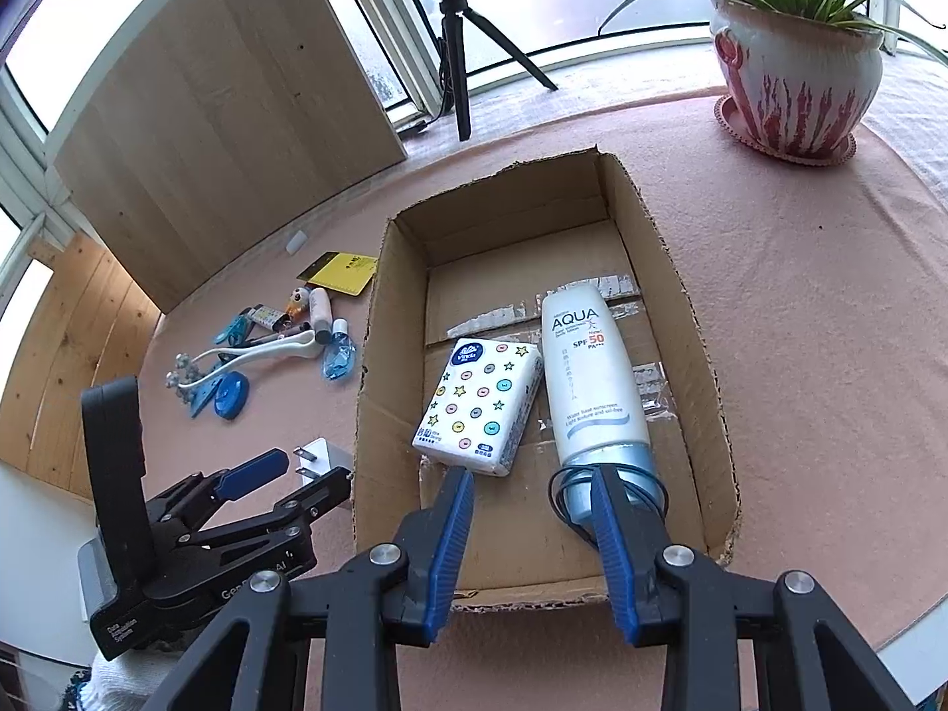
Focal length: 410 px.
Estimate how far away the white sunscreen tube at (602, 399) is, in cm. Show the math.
Physical span ~ 4.4 cm
Opposite edges: (550, 410), (638, 392)
Span in the image = sqrt((638 - 550)**2 + (410 - 392)**2) = 90 px
Depth = focal length * physical span / span in the image = 410 * 4.4 / 90 = 20.0 cm
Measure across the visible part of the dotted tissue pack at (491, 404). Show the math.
Physical span ~ 5.3 cm
Opposite edges: (437, 386), (527, 416)
Span in the image = sqrt((527 - 437)**2 + (416 - 386)**2) = 95 px
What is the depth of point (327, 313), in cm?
31.3
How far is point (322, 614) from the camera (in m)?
0.062
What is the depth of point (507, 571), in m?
0.193
